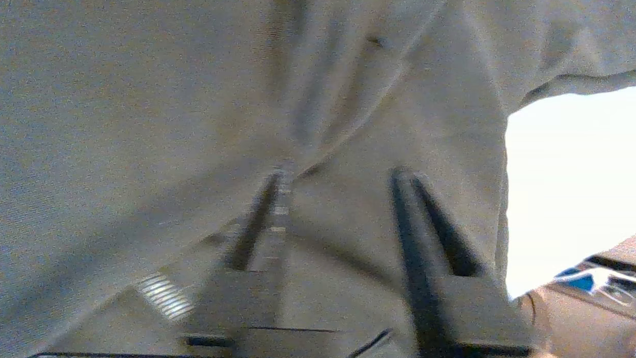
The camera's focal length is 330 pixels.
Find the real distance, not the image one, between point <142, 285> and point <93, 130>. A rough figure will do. Approximately 7cm.
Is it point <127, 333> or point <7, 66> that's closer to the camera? Point <7, 66>.
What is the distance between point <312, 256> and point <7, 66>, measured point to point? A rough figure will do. Approximately 16cm.
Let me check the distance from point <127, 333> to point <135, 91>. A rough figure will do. Approximately 12cm.
